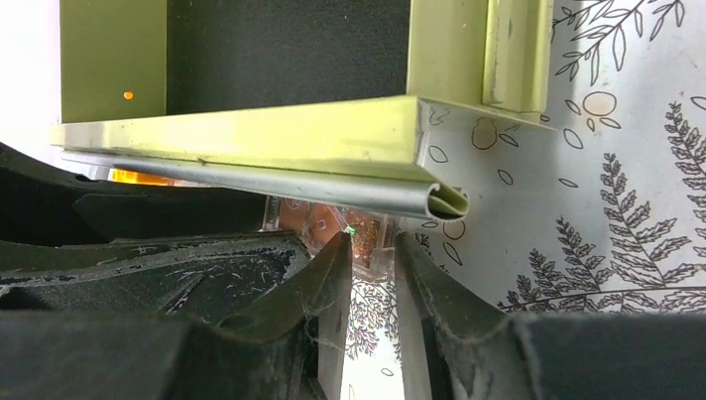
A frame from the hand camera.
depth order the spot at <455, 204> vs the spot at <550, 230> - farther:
the spot at <550, 230>
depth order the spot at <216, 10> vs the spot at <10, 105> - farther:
the spot at <10, 105>
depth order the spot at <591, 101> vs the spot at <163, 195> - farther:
the spot at <163, 195>
